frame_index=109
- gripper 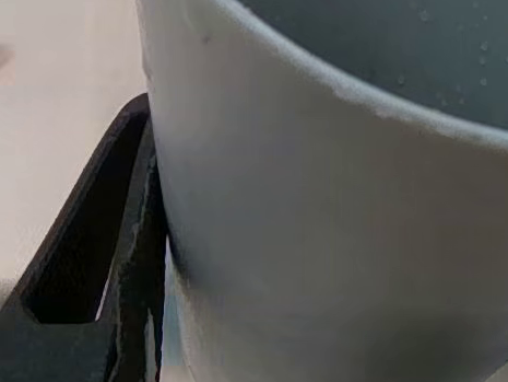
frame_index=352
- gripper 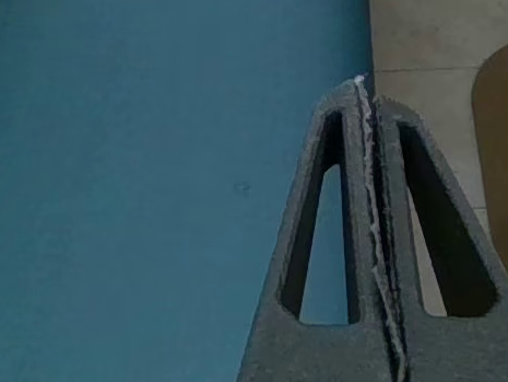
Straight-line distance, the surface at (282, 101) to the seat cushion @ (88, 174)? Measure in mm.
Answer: 212
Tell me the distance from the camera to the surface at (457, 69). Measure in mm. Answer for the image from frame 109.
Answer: 121
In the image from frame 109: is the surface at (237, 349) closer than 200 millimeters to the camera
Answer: yep
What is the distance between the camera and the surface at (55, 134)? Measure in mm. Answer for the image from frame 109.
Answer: 276
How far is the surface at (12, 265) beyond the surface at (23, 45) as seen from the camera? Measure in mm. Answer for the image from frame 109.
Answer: 68
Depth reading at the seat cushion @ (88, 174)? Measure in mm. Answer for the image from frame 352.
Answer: 724
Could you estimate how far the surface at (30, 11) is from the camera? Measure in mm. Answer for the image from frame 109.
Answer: 237
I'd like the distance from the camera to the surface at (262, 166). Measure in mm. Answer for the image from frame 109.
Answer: 66
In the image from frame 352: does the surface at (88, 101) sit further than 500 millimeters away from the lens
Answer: yep
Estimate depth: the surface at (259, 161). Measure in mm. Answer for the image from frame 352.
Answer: 707
